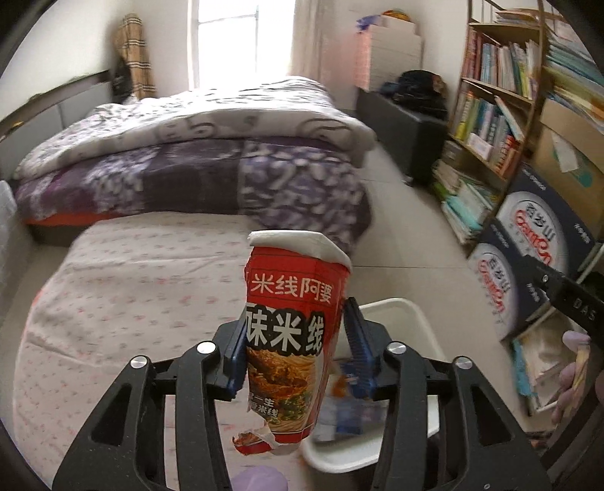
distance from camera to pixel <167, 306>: 30.8cm
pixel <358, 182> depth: 52.2cm
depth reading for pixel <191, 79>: 180.9cm
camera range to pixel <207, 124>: 52.3cm
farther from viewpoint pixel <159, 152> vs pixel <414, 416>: Pixel <159, 152>
